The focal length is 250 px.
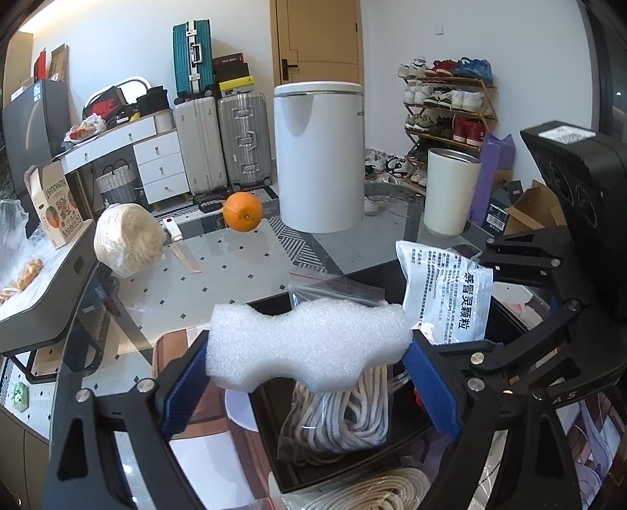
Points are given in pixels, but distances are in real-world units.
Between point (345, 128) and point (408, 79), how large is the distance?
5.575ft

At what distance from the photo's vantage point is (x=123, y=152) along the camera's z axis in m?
1.366

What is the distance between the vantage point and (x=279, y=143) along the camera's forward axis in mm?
341

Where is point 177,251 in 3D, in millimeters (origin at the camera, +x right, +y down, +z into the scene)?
(-215, -7, 359)

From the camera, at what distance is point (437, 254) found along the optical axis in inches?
5.97

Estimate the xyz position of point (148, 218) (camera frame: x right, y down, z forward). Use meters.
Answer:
(-0.270, -0.062, 0.347)

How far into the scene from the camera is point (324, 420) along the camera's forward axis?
0.108m

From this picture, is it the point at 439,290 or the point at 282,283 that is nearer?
the point at 439,290

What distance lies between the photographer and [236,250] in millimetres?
356

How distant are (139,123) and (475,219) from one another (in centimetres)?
228.0

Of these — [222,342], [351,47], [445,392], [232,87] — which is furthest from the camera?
[351,47]

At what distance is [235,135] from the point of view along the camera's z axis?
1.594 metres

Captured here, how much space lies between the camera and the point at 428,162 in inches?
12.80

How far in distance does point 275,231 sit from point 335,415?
0.320 meters

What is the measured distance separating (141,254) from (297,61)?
2342 mm

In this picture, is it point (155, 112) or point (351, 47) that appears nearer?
point (155, 112)

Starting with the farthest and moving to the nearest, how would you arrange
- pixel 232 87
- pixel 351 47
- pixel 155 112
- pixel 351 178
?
pixel 351 47
pixel 232 87
pixel 155 112
pixel 351 178

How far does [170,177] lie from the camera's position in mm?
1567

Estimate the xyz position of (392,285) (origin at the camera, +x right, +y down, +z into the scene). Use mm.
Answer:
(66, 25, 200)

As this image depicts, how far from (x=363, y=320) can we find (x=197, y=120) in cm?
182.0

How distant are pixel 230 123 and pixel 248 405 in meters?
1.802

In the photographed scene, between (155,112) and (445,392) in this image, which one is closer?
(445,392)

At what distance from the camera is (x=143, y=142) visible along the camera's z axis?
4.382 feet
